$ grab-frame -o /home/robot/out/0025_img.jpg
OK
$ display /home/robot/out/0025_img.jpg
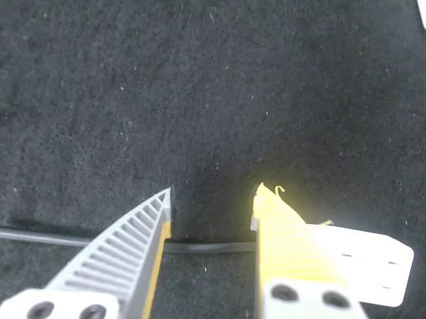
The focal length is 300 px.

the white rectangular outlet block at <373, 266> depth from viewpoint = 5.4 inches
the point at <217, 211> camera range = 5.7 inches
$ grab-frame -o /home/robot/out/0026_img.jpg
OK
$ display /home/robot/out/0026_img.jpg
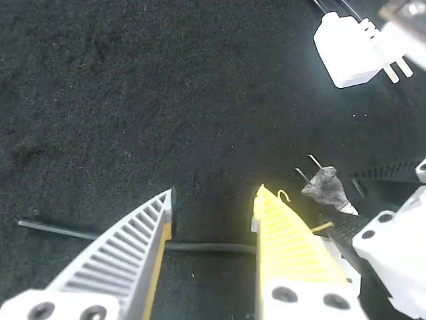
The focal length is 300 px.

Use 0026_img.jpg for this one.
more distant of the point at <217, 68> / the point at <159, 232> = the point at <217, 68>
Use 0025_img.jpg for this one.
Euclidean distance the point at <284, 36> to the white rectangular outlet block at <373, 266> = 4.5 inches
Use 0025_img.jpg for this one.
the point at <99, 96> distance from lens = 5.4 inches
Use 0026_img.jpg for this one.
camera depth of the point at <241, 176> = 7.5 inches
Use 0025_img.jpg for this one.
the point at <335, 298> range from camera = 2.7 inches
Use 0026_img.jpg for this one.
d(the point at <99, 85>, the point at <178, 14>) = 3.2 inches
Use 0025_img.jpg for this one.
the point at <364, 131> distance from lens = 6.0 inches
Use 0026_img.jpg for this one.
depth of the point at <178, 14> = 8.8 inches
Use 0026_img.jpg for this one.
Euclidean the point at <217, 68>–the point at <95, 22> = 3.6 inches
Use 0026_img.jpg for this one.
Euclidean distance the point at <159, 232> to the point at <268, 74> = 6.1 inches
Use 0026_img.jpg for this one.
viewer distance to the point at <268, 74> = 8.6 inches
